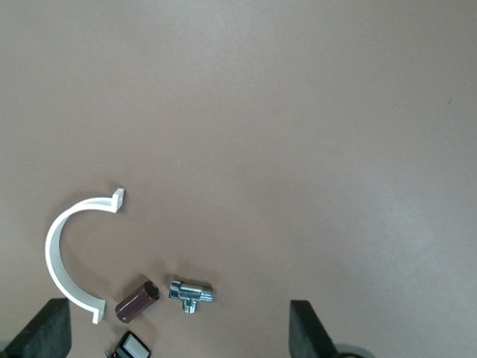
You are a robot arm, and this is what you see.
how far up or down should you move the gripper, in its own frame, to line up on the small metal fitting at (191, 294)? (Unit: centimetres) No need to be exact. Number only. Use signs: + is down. 12
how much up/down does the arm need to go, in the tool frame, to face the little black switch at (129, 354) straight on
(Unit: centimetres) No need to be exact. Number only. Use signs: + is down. 21
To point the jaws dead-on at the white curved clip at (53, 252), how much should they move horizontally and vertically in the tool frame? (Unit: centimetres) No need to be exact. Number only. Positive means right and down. [-20, 7]
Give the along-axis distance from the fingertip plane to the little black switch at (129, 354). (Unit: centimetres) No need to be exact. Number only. 34
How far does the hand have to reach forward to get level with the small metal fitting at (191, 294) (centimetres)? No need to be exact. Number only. 33
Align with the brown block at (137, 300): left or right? left
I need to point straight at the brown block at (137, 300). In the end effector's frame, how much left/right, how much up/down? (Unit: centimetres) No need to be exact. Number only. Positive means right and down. [-8, 13]
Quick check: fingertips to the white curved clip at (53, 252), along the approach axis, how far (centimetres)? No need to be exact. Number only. 35
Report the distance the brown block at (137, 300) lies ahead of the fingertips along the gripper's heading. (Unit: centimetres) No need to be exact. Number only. 33
